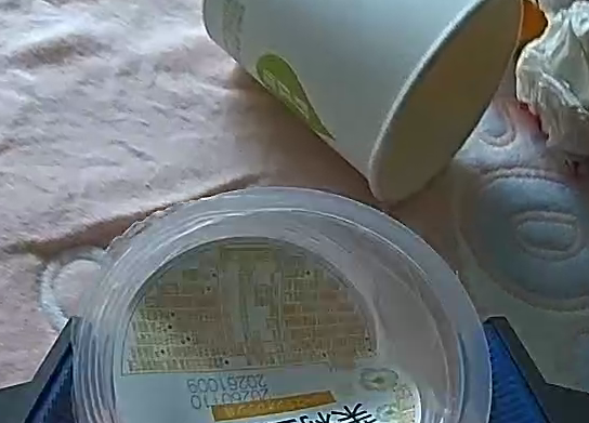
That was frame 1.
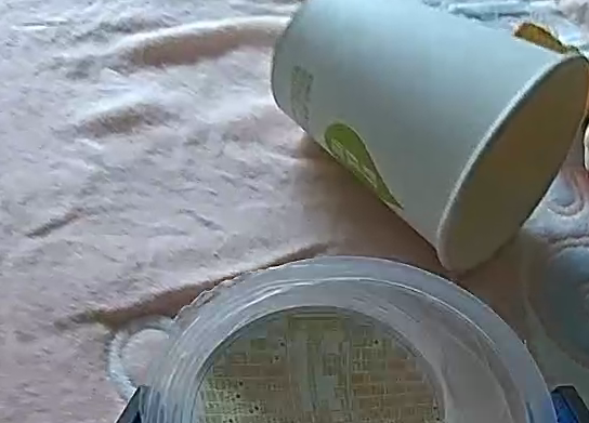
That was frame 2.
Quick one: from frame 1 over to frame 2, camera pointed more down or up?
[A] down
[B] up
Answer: [B] up
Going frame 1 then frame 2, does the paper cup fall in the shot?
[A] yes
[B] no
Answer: [A] yes
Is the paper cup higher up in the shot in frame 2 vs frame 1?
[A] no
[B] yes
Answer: [A] no
